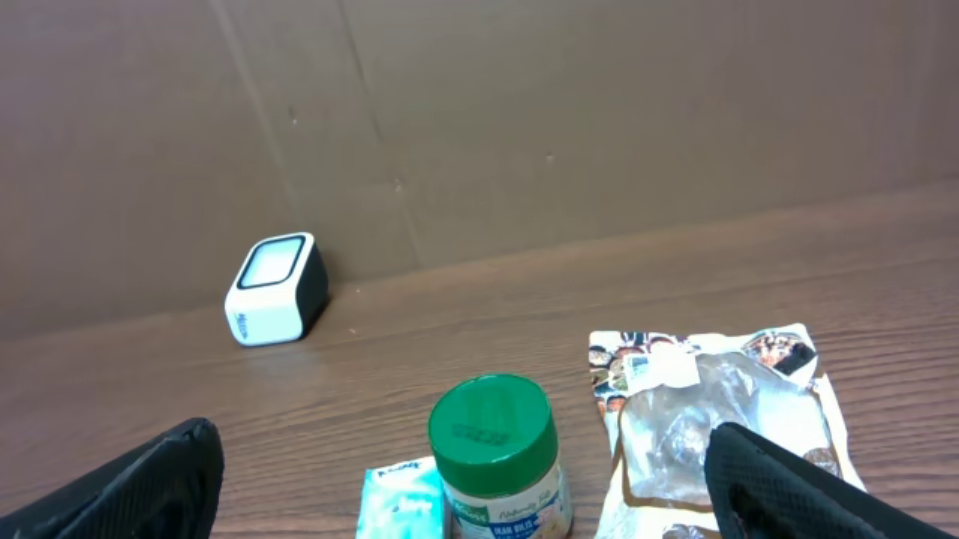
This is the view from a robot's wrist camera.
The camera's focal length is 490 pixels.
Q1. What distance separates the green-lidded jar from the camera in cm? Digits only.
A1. 23.3

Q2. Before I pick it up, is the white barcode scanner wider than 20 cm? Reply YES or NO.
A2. NO

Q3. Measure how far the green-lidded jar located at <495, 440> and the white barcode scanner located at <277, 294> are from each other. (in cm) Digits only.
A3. 37.8

